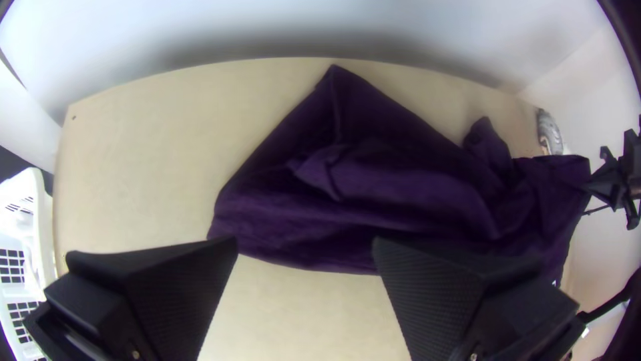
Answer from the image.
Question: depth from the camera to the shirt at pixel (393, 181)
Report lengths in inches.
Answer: Depth: 7.0in.

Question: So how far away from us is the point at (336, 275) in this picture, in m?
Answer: I'd estimate 0.195m.

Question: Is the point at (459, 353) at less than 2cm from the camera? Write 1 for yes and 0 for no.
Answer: 0

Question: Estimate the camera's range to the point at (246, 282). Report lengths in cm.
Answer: It's 18.1cm away.

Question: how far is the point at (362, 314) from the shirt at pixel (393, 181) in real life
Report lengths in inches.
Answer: Somewhere around 5.0in.

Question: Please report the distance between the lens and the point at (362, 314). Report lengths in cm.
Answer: About 19.0cm.

